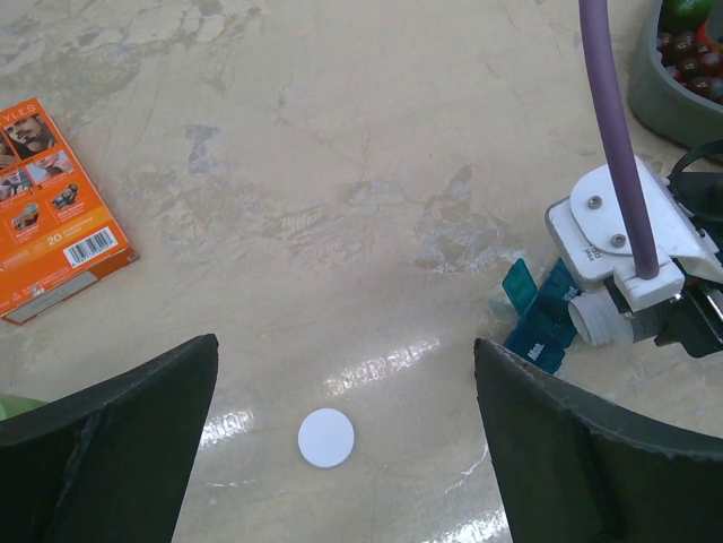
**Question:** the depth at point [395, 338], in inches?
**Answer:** 13.5 inches

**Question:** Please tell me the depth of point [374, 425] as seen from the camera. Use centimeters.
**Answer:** 31.7 centimeters

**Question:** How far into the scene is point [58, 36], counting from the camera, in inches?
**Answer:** 17.1 inches

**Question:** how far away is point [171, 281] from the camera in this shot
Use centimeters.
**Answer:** 34.7 centimeters

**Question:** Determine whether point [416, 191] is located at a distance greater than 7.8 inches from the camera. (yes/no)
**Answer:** yes

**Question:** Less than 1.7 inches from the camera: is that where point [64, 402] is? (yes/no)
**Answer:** no

